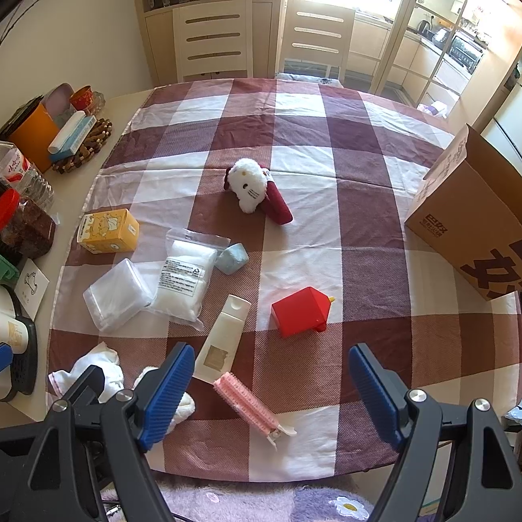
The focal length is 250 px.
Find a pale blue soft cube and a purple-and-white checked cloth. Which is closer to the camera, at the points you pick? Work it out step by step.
Pale blue soft cube: at (233, 258), depth ≈ 27.6 cm
Purple-and-white checked cloth: at (347, 158), depth ≈ 38.7 cm
Compare the depths: 27.6 < 38.7
Closer to the camera: pale blue soft cube
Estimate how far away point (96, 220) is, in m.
0.270
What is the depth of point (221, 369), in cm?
25.6
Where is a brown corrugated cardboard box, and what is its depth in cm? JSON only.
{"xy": [474, 209], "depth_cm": 22.5}
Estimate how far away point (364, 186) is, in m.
0.368
